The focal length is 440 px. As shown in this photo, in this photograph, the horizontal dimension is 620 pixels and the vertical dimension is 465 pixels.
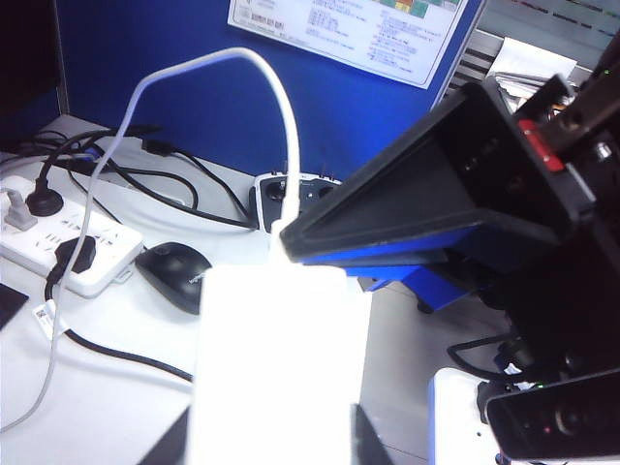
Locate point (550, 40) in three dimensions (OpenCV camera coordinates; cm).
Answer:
(95.3, -79.3, 181.1)

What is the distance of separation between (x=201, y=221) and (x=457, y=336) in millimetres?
1377

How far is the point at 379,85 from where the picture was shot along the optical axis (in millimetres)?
649

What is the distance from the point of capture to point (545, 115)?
0.506 feet

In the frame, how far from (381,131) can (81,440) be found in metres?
0.55

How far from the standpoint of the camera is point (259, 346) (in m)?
0.08

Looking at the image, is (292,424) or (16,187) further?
(16,187)

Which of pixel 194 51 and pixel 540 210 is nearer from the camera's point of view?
pixel 540 210

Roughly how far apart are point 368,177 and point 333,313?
0.06 metres

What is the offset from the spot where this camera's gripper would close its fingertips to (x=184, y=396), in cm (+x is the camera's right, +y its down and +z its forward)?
(-12.0, 12.0, 33.3)

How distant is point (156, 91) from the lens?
73.5 centimetres

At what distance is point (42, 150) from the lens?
0.65 meters

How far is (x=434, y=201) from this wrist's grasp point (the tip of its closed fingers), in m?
0.09

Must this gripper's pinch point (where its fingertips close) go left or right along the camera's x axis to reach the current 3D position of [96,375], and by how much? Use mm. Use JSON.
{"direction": "left", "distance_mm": 201}

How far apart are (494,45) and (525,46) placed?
0.13m

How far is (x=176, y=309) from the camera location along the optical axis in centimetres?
49.5

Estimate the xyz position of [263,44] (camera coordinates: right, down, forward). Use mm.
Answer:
(-80, -279, 649)

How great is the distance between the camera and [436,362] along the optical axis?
5.246ft

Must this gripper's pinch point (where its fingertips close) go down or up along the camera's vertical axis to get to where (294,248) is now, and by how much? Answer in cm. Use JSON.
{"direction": "up", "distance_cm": 3.4}

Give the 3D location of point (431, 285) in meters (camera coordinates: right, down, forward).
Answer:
(0.044, 0.020, 0.171)

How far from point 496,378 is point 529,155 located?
0.48 meters

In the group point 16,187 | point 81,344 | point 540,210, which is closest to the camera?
point 540,210

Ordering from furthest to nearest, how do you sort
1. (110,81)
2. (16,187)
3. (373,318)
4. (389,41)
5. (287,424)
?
(373,318)
(110,81)
(389,41)
(16,187)
(287,424)

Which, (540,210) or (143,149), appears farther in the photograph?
(143,149)

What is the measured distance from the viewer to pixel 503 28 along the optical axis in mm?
1824

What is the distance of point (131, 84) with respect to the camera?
73.9 cm

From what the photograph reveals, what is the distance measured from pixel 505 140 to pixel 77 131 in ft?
2.61
